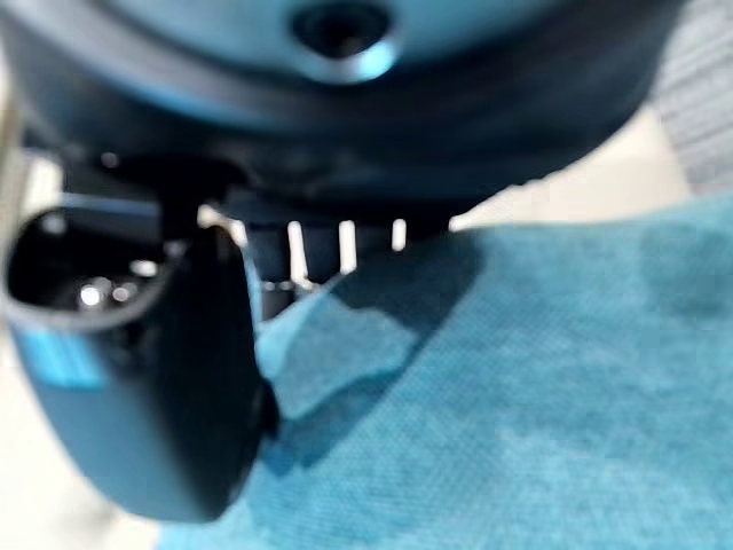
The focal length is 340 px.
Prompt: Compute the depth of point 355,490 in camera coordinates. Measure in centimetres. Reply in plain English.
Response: Measured from the camera, point 355,490 is 9.5 centimetres away.

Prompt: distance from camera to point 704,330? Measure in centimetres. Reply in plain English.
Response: In camera coordinates, point 704,330 has a depth of 10.1 centimetres.

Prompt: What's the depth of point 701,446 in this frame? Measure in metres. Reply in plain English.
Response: The depth of point 701,446 is 0.089 metres.

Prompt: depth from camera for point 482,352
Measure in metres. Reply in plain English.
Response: Along the camera's viewing axis, point 482,352 is 0.102 metres out.

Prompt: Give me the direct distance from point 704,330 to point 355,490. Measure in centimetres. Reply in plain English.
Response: The estimated distance from point 355,490 to point 704,330 is 11.2 centimetres.

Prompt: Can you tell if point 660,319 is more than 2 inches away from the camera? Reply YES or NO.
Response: YES

